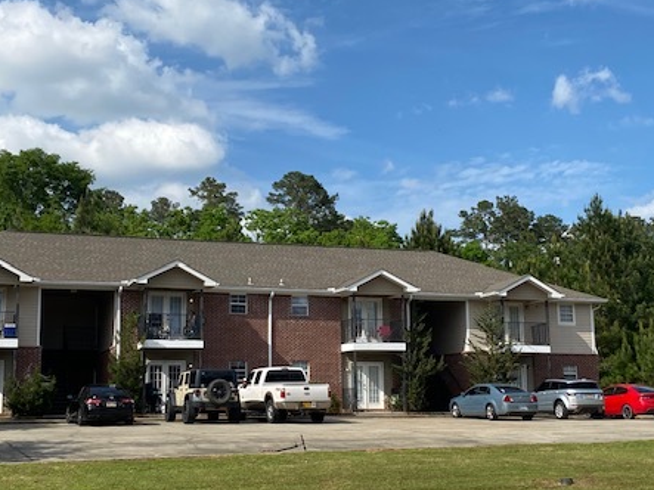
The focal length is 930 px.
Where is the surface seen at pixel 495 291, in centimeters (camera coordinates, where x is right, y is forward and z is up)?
(783, 4342, -217)

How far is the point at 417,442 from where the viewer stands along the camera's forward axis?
2327cm

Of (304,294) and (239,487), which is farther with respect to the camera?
(304,294)

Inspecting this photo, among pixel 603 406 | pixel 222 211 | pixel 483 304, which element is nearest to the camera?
pixel 603 406

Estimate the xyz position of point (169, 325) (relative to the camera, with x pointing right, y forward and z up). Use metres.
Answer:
(-6.76, 39.53, -3.44)

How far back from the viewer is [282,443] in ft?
73.7

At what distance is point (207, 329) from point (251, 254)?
6.80 metres

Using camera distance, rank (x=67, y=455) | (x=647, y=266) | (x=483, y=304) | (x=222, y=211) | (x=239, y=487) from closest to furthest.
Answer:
(x=239, y=487) → (x=67, y=455) → (x=483, y=304) → (x=647, y=266) → (x=222, y=211)

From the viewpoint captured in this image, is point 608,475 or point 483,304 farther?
point 483,304

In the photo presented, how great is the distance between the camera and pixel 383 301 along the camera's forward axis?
143 ft

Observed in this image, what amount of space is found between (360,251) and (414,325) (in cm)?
785

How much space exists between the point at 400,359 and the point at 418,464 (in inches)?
995

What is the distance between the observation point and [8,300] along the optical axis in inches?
1497

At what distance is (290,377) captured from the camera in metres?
32.0

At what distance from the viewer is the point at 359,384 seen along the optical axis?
42885mm

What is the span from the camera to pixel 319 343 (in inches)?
1664

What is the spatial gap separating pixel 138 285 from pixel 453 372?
15898 mm

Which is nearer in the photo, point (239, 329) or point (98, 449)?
point (98, 449)

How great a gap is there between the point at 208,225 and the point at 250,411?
4407 cm

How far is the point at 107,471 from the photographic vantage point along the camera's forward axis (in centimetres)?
1648

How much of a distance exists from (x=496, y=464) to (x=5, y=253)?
28.4 m

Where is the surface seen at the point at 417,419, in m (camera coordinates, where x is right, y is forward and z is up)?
(3.44, 35.52, -6.70)

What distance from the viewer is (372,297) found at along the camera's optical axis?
1696 inches
